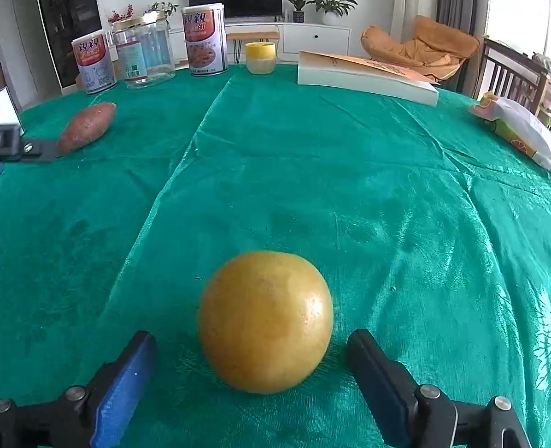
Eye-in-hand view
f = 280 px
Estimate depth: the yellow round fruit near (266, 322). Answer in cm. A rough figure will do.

It's 8 cm away.

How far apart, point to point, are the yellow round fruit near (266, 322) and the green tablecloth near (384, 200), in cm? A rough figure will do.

Straight line: 14 cm.

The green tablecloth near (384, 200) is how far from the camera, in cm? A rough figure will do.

I'd estimate 19 cm.

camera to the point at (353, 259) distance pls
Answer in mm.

151 mm.

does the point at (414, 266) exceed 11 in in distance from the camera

no

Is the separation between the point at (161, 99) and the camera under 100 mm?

no

